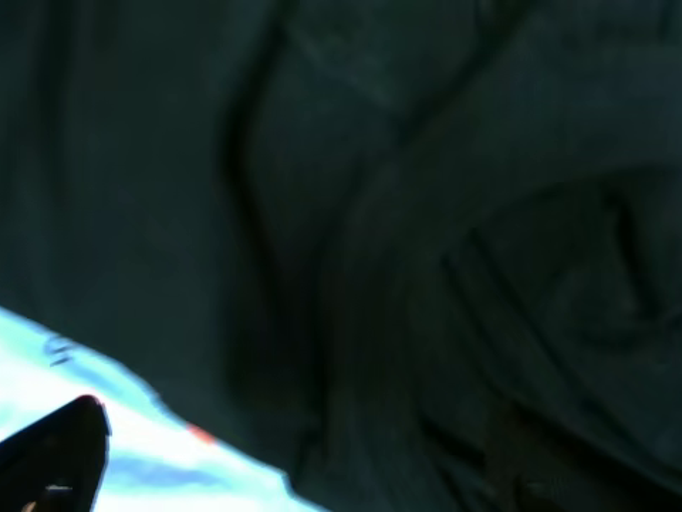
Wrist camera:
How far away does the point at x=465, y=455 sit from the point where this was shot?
17.2 cm
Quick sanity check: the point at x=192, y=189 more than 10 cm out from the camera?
yes
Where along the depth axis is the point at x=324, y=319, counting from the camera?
16.4 cm
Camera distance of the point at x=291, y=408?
16.8 cm
